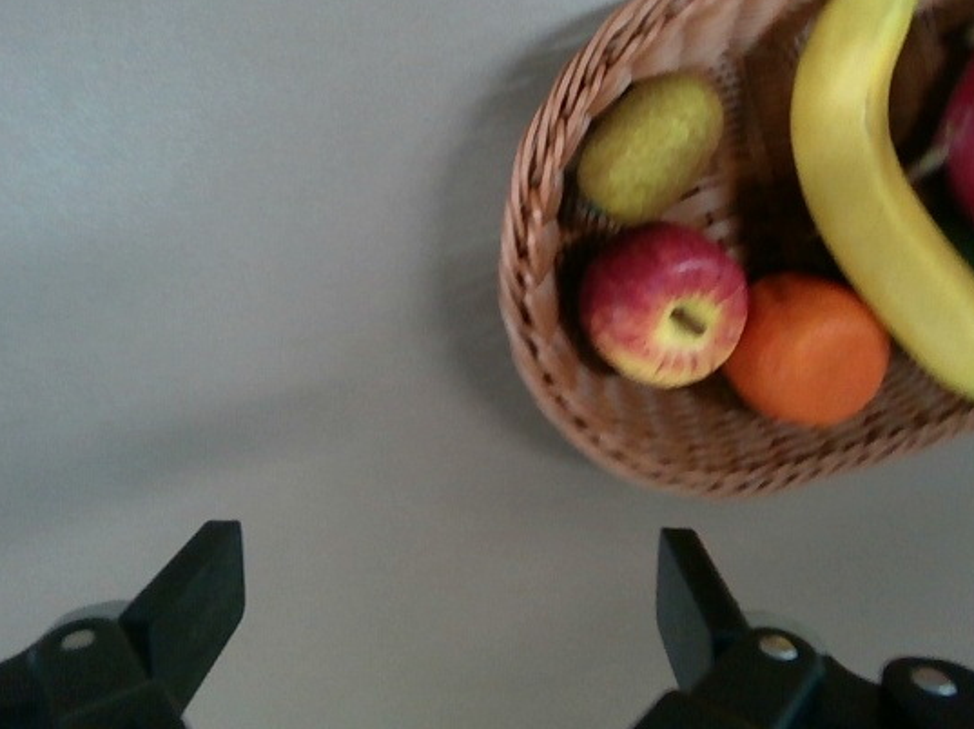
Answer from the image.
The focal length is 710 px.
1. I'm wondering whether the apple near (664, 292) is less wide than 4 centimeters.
No.
